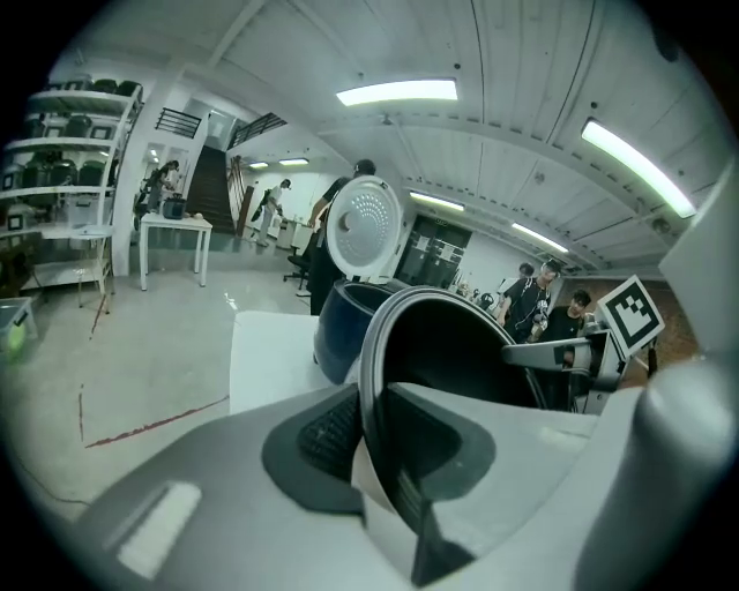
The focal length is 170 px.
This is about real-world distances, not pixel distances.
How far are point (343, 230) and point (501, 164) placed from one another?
2.854m

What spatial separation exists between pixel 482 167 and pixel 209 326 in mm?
3974

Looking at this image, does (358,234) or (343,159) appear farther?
(343,159)

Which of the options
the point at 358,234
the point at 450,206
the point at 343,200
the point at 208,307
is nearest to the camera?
the point at 343,200

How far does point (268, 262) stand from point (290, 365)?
133.68 inches

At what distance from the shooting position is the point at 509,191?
2.197 meters

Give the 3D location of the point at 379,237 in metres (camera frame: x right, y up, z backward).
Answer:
(0.025, 0.180, -0.499)

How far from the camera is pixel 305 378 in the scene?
1.180ft

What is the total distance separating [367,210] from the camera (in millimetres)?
425

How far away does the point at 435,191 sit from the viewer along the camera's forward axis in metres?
3.316

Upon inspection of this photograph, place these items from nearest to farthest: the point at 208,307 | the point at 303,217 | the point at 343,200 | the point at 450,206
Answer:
1. the point at 343,200
2. the point at 208,307
3. the point at 450,206
4. the point at 303,217

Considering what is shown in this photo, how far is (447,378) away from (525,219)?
4142 millimetres

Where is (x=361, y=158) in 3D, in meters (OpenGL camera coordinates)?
(-0.201, 3.126, -3.298)

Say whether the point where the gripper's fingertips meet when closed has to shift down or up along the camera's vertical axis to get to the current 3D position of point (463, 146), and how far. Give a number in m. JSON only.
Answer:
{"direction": "up", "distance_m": 2.137}

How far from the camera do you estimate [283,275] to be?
305.8cm

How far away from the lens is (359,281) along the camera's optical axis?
18.77 inches

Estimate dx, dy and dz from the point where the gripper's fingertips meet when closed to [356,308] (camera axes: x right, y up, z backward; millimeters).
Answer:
(-33, 35, -189)

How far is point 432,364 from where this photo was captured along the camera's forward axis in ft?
0.525

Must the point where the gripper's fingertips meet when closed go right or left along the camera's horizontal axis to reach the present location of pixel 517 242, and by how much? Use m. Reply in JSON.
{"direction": "right", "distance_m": 3.750}

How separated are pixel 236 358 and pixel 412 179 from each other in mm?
4455

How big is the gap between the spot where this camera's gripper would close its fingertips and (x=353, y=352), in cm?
20.1

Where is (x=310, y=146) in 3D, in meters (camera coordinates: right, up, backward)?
(-1.436, 3.592, -3.221)

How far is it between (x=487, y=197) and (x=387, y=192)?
3.685m

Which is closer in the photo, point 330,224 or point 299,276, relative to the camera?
point 330,224

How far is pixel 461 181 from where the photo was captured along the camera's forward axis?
2734mm

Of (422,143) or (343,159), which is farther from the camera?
(343,159)

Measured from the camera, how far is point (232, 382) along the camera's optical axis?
0.860 feet
